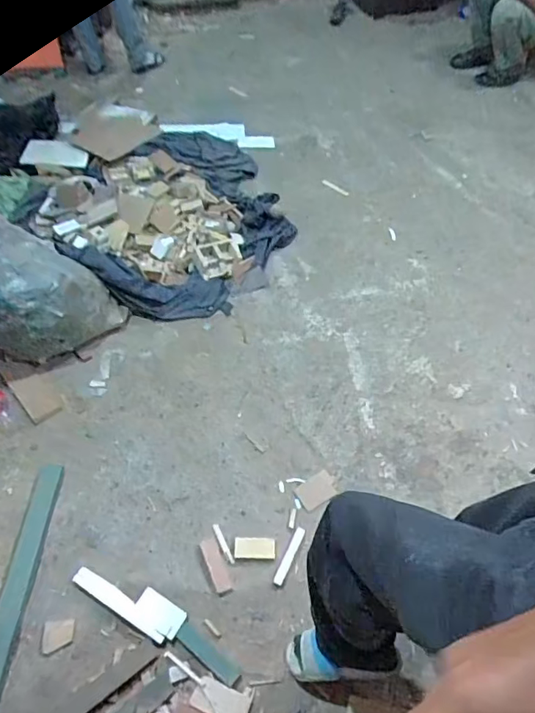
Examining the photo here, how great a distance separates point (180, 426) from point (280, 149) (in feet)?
4.658

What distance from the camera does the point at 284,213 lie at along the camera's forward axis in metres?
1.929

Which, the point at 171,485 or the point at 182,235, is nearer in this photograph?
the point at 171,485

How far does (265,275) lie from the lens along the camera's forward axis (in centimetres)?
174.5

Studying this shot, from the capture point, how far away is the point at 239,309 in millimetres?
1654

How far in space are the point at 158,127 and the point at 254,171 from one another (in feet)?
1.518

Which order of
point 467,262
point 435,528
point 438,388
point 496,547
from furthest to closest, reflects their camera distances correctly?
point 467,262
point 438,388
point 435,528
point 496,547

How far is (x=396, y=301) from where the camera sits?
1747 millimetres

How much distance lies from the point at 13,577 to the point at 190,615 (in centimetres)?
43.6

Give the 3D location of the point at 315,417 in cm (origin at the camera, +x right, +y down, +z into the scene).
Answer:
(14.3, 18.3, 144.9)

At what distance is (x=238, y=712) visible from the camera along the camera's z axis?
1.021 metres

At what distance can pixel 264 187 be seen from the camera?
2203 millimetres

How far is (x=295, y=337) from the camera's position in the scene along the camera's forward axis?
160.4 cm

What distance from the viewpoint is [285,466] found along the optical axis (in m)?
1.369

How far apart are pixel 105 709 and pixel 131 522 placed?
0.388m

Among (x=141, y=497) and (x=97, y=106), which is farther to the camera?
(x=97, y=106)

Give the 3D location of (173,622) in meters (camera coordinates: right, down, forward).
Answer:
(-0.215, 0.609, 1.111)

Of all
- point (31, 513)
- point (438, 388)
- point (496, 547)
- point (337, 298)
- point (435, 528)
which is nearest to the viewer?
point (496, 547)

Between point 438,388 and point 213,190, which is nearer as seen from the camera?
point 438,388

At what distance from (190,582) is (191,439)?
0.388 m

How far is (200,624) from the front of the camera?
1.120 m

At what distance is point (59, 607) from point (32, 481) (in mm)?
333

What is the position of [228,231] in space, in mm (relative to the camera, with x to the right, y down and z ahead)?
(-151, -482, 1865)
